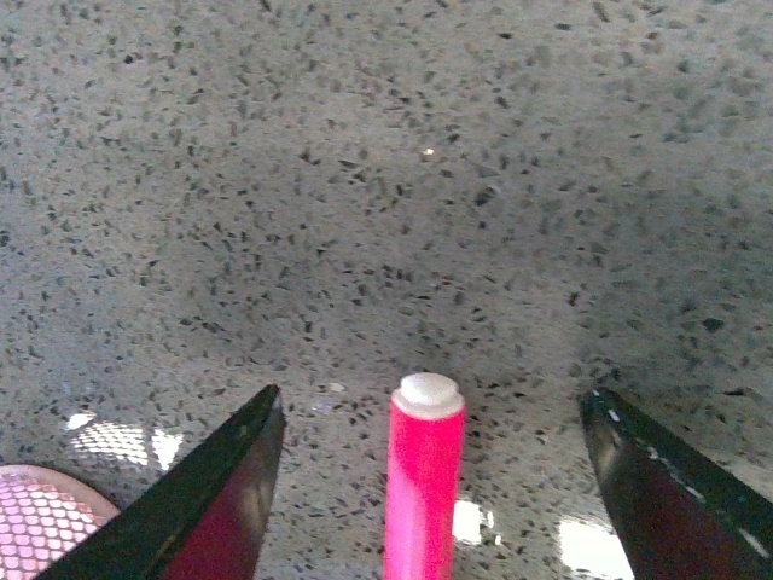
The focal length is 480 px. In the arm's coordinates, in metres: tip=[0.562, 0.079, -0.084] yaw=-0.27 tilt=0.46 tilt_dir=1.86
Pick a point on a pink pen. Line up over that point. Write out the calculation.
Pink pen: at (428, 404)
Spot straight below the gripper: (424, 403)
Offset right in the image ≈ 0.001 m
Offset up in the image ≈ 0.000 m
Image right, in the arm's axes = (cos(yaw), sin(yaw)) = (cos(-0.27), sin(-0.27)) = (0.964, -0.267)
Image up, in the arm's axes = (-sin(yaw), cos(yaw)) = (0.267, 0.964)
Move = offset right × image right + offset up × image up = 0.001 × (0.964, -0.267) + 0.000 × (0.267, 0.964) = (0.001, 0.000) m
New position = tip + move = (0.562, 0.079) + (0.001, 0.000) = (0.563, 0.079) m
Length of the move = √(0.001² + 0.000²) = 0.001 m
Lined up to begin with (within 0.02 m)? 0.001 < 0.02, so yes
